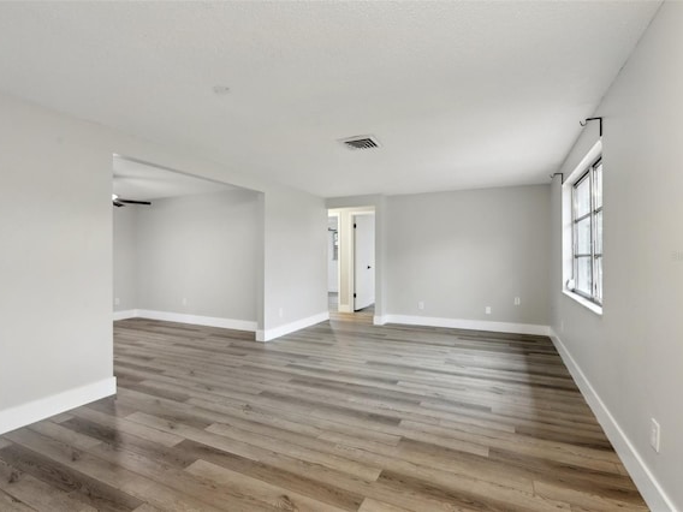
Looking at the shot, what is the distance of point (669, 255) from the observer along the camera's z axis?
5.18 ft

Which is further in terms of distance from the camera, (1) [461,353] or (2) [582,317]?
(1) [461,353]

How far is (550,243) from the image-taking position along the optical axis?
18.1 ft

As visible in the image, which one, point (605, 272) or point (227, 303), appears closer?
point (605, 272)

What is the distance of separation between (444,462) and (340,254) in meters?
6.04

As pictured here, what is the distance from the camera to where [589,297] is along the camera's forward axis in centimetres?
339

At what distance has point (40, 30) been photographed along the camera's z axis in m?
1.74

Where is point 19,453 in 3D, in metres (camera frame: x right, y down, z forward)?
(-2.01, 1.24, 2.15)

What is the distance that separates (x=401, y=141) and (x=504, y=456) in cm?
267

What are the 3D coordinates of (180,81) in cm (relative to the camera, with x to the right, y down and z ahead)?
(-104, -113, 226)

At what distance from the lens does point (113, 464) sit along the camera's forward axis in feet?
6.73

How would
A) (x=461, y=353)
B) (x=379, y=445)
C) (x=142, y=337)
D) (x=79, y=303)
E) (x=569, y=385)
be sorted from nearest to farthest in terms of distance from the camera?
1. (x=379, y=445)
2. (x=79, y=303)
3. (x=569, y=385)
4. (x=461, y=353)
5. (x=142, y=337)

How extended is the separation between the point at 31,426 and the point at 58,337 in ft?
2.07

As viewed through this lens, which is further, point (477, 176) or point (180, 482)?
point (477, 176)

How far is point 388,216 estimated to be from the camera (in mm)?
6566

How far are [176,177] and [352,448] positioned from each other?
4316 millimetres

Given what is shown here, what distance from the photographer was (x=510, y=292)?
19.0 feet

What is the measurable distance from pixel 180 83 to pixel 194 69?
237 millimetres

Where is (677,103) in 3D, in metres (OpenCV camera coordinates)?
(1.38, -0.63, 1.51)

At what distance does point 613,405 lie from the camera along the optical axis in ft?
7.63

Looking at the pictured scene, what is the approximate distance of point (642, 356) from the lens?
1.86 metres

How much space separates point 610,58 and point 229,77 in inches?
88.2

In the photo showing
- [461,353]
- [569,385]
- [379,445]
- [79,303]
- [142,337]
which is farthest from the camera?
[142,337]
